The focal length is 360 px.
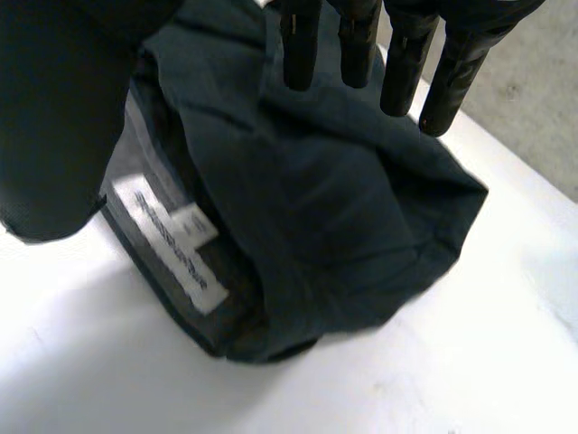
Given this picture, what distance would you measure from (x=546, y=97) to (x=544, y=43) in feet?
0.267

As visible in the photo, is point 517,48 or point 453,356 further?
point 517,48

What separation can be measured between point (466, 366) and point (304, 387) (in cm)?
11.7

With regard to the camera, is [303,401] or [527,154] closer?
[303,401]

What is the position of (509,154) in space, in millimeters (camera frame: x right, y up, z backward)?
(383, 102, -604)

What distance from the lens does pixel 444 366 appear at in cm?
21.0

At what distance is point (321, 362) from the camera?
17.6 cm

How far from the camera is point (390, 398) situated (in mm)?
178

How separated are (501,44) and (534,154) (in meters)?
0.191

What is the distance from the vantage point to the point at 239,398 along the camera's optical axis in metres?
0.148

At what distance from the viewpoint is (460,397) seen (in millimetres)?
199

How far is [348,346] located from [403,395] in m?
0.037

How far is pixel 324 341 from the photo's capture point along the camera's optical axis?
0.185 meters

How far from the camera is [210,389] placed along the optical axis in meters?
0.145

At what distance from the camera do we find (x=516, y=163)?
0.580 m

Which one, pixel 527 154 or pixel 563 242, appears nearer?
pixel 563 242

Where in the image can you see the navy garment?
(308, 209)

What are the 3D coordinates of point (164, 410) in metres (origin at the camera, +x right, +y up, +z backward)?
(-0.046, -0.074, -0.134)
